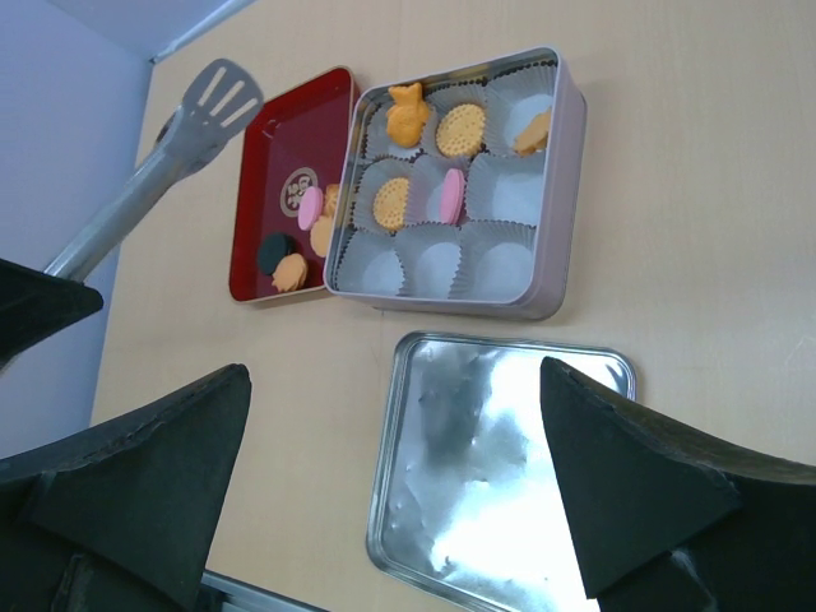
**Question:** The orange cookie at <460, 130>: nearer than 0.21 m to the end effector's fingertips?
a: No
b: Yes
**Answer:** a

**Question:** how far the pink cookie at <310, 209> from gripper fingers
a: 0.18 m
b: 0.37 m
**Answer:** b

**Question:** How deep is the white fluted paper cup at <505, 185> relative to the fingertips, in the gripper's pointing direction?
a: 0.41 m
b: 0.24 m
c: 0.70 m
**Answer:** b

